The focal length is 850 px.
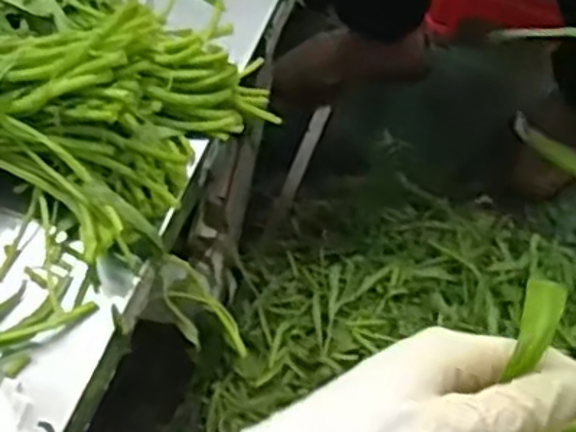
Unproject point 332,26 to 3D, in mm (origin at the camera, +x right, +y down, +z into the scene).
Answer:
(72, -316, 1427)

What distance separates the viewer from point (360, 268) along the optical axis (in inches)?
44.47

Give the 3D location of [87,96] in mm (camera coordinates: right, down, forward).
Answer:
(-142, -84, 596)

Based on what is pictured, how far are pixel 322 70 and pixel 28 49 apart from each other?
914mm

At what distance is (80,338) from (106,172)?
0.413ft

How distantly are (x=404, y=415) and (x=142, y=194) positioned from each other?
0.389 m

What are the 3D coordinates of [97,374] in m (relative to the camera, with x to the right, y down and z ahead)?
(-0.139, 0.115, 0.616)

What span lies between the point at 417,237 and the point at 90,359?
2.034ft

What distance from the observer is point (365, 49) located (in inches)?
57.06

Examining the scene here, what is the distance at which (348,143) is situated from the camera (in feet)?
5.130

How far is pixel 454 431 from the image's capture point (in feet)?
0.921

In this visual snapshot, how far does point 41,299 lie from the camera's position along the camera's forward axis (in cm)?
64.2

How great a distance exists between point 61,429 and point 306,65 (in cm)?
98.7

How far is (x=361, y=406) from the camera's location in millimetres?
302

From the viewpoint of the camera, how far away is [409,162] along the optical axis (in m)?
1.543

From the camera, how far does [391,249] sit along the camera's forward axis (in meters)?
1.136

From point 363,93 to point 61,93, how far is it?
37.68 inches

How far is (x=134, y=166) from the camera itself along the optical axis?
2.104 ft
